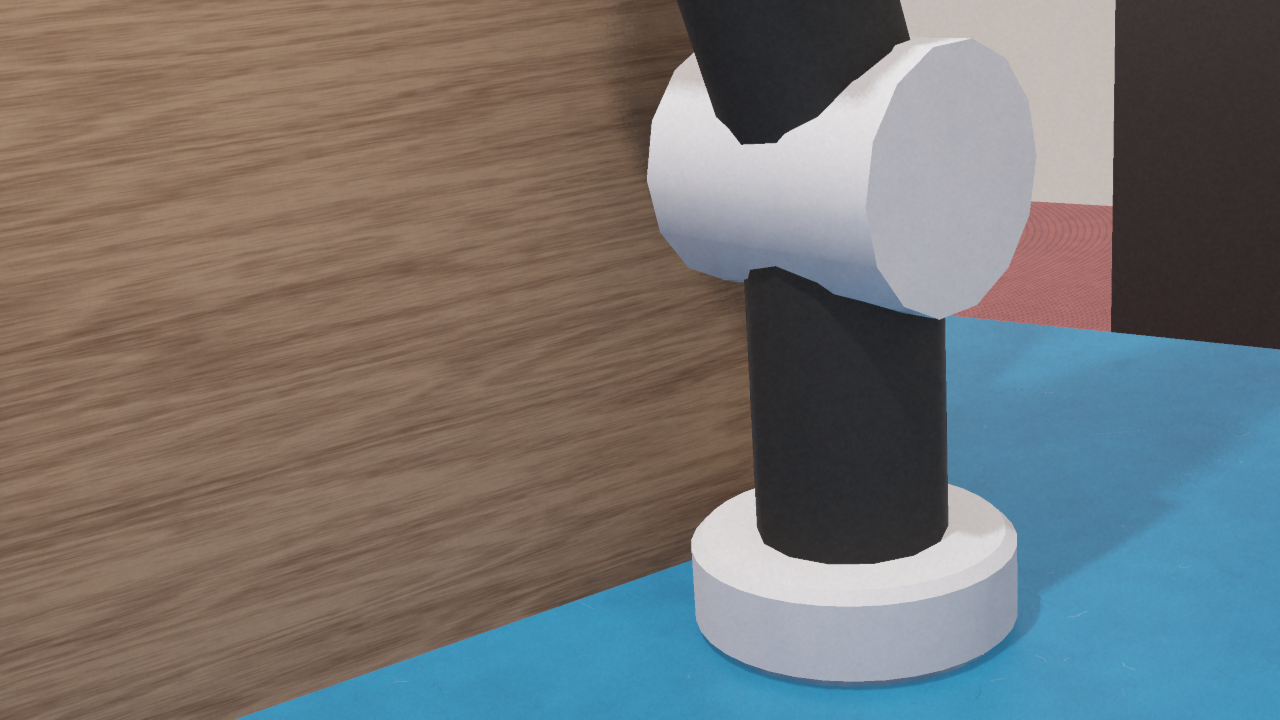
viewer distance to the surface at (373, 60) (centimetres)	54.5
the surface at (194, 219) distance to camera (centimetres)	52.1
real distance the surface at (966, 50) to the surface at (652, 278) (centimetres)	15.8
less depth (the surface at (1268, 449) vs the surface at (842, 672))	surface at (842, 672)
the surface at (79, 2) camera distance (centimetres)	48.8
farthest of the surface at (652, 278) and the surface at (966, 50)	surface at (652, 278)
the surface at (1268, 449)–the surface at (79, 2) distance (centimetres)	52.5
